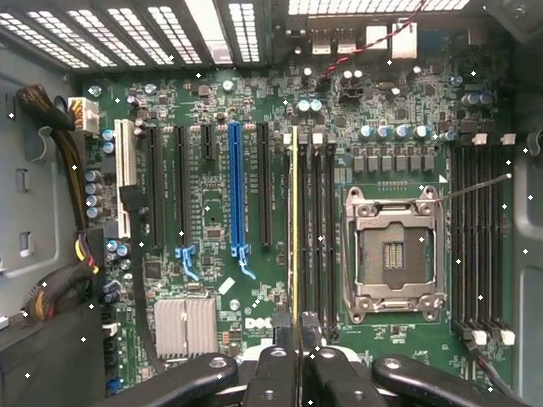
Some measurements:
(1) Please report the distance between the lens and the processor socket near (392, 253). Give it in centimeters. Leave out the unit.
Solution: 27.7
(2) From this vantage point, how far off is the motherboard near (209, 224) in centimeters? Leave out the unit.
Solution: 28.0
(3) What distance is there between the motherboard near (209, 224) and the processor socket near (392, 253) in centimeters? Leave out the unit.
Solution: 14.0
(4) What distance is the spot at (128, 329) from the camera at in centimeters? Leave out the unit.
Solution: 28.4
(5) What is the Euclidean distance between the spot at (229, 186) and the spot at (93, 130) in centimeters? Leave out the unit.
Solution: 10.8
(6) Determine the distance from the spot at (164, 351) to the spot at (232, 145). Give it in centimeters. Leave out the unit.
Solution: 16.2
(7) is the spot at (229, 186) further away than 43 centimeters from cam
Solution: No
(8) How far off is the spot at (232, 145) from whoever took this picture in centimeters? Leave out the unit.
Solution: 26.8
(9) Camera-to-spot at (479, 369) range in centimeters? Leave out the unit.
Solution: 28.2
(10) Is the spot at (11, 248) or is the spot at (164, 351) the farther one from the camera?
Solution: spot at (164, 351)
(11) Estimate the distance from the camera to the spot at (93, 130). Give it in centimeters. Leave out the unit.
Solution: 26.8
